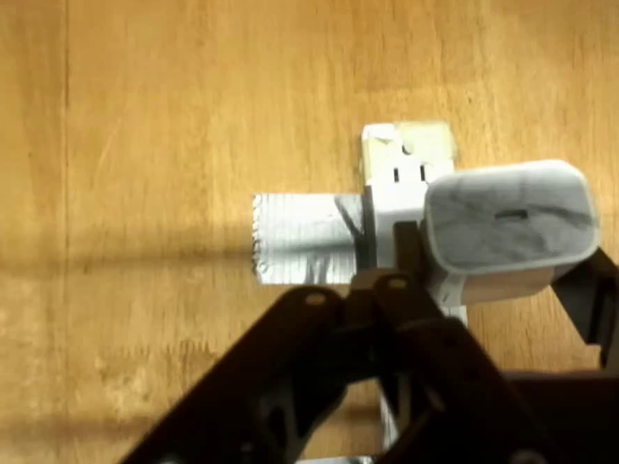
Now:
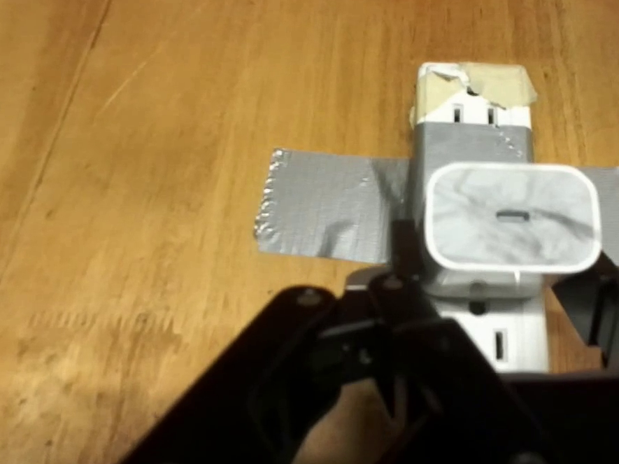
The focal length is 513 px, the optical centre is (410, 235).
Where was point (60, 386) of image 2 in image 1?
[140, 397]
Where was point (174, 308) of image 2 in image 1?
[206, 334]
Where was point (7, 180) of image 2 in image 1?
[40, 244]
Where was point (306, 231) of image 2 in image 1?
[292, 264]
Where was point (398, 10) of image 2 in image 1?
[338, 39]
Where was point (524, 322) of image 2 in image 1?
hidden
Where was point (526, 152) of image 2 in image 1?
hidden
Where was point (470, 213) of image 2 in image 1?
moved
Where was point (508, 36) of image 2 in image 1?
[437, 60]
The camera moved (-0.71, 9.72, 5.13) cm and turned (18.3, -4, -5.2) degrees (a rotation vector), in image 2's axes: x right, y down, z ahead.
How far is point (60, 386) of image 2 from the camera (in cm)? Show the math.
In image 1: (140, 397)
Lens distortion: small
With the camera's turn undone = (140, 397) rotated by (-18.3, 4, 5.2) degrees = (122, 565)
Disparity in y = 565 - 386 = 179 px
Pixels from centre = 565 - 235 = 330 px
Depth = (focal length · move down - pixels from centre · move ahead) / disparity = (513 · 9.72 - 330 · 5.13) / 179 = (4986.36 - 1692.9) / 179 = 3293.46 / 179 = 18.4 cm
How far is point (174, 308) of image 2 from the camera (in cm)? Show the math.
In image 1: (206, 334)
Lens distortion: small
With the camera's turn undone = (206, 334) rotated by (-18.3, 4, 5.2) degrees = (209, 496)
Disparity in y = 496 - 308 = 188 px
Pixels from centre = 496 - 235 = 261 px
Depth = (focal length · move down - pixels from centre · move ahead) / disparity = (513 · 9.72 - 261 · 5.13) / 188 = (4986.36 - 1338.93) / 188 = 3647.43 / 188 = 19.4 cm
